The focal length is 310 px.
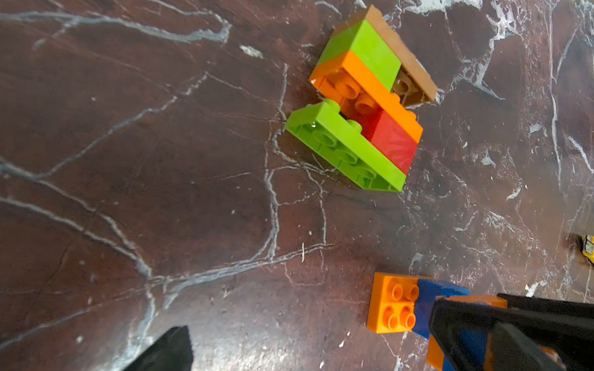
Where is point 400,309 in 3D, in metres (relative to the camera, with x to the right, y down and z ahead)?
(0.067, 0.074, 0.196)

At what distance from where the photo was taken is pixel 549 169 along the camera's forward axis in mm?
337

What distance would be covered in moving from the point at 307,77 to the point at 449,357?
0.148 metres

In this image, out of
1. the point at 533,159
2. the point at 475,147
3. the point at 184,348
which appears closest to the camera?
the point at 184,348

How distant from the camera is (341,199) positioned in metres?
0.181

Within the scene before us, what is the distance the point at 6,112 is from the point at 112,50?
3.7 centimetres

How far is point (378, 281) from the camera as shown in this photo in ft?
0.631

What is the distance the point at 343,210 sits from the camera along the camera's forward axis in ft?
0.599

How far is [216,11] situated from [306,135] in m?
0.068

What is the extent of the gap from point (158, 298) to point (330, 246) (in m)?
0.086

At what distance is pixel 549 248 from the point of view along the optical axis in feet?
1.112

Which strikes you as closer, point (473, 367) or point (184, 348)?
point (184, 348)

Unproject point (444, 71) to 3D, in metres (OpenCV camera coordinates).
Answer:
(0.118, -0.086, 0.228)

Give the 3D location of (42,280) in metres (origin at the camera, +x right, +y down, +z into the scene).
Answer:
(-0.084, 0.029, 0.120)

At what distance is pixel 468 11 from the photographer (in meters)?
0.243

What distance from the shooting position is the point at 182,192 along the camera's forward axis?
14.0cm

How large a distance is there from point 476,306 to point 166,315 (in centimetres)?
13.4

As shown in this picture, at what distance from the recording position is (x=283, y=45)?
0.525 ft

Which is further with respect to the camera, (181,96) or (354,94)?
(354,94)

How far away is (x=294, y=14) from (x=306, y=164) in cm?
7.5

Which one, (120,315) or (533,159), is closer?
(120,315)

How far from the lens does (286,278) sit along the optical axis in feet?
0.542

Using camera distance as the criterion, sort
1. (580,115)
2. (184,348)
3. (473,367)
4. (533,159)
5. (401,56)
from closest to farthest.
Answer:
(184,348), (473,367), (401,56), (533,159), (580,115)
